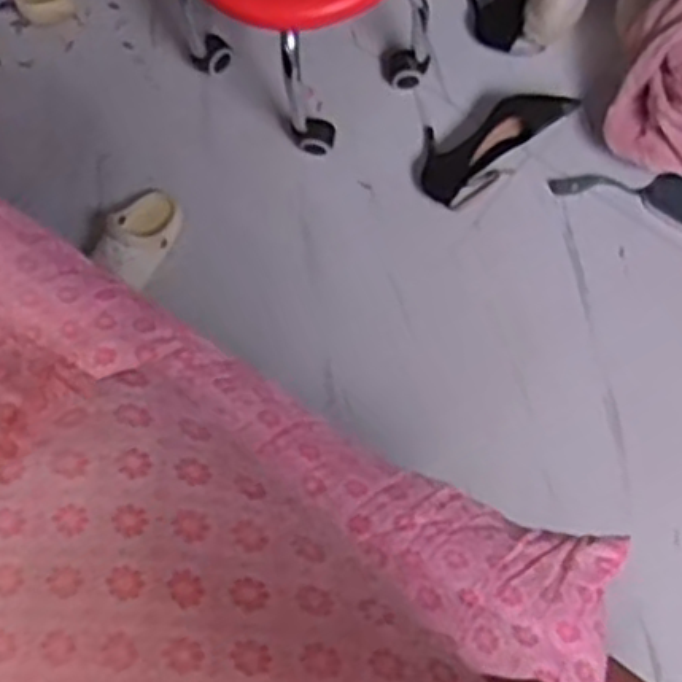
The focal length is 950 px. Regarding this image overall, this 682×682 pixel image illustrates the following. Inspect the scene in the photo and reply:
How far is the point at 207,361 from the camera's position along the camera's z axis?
0.95 metres

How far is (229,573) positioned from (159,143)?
1171 millimetres

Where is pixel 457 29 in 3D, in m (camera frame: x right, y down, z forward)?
(0.199, -0.533, 1.676)

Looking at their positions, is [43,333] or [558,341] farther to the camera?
[558,341]

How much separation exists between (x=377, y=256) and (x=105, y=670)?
107.3cm

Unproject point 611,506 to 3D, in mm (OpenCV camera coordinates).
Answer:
(398, 244, 1393)

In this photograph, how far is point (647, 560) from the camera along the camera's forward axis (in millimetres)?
1369

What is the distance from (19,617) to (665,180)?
51.21 inches

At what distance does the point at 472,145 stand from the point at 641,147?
0.856 feet

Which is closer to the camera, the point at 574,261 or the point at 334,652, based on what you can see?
the point at 334,652

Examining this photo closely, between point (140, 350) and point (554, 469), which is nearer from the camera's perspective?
point (140, 350)

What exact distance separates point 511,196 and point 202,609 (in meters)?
1.14

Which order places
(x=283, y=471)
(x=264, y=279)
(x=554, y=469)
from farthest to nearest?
(x=264, y=279), (x=554, y=469), (x=283, y=471)

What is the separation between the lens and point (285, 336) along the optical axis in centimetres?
152.9

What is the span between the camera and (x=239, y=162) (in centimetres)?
158.1

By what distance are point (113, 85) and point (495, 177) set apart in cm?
67.8

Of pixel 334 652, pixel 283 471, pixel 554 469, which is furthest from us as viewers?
pixel 554 469

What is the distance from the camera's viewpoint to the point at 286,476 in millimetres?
881

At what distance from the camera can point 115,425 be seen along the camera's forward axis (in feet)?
2.03

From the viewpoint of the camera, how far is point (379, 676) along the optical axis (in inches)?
21.67

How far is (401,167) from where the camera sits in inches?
62.43

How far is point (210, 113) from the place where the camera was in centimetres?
162.9

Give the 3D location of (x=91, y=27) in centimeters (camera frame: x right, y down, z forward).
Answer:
(-44.1, -55.2, 172.3)
